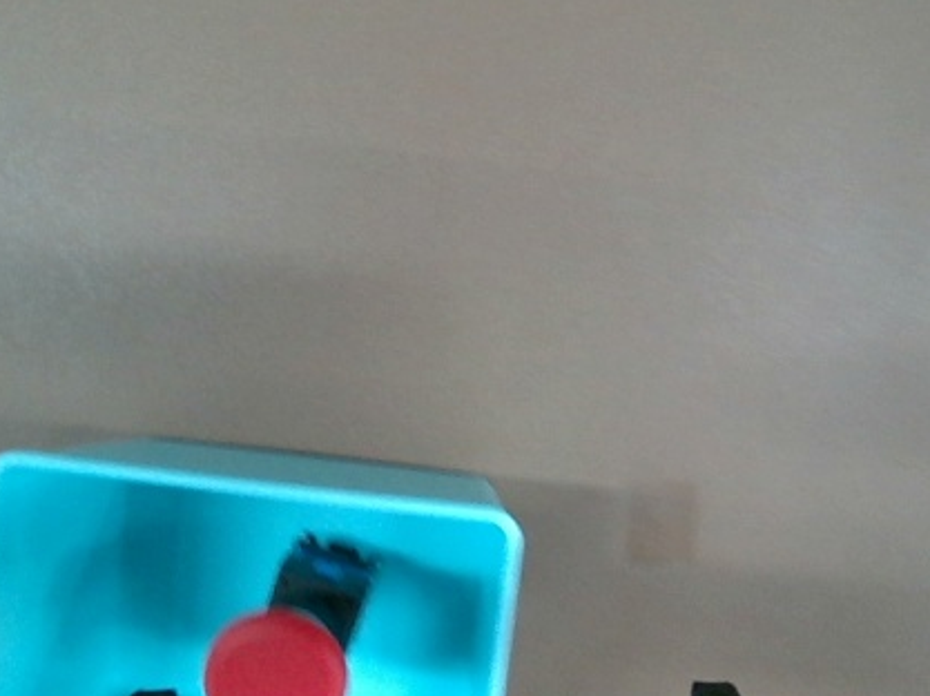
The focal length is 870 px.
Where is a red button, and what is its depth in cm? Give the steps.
Position in the image: (277, 681)
Edges: (206, 680), (346, 680)
Apparent size = 346 - 206 = 140 px
Actual size ~ 3.6 cm
Distance = focal length * actual size / apparent size = 870 * 3.6 / 140 = 22.4 cm
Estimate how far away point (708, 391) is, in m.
0.29
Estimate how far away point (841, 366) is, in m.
0.29
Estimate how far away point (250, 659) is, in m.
0.22
